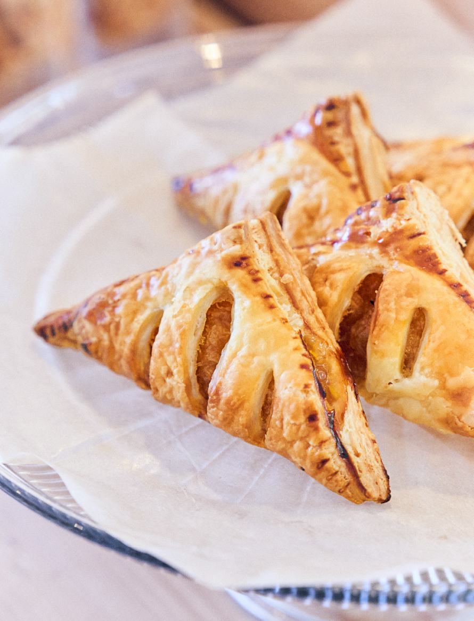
**Question:** what is distance of the triangular puff pastry seen at (236, 353) to the camera
**Answer:** About 0.252 m

**Question:** In this picture, how far from the camera is pixel (158, 485)?
**Answer:** About 0.268 m

**Question:** Range to pixel (345, 175)?
**Answer:** About 0.308 m

**Question:** Compute the depth of pixel (240, 455) in camera coordinates.
**Answer:** About 0.276 m

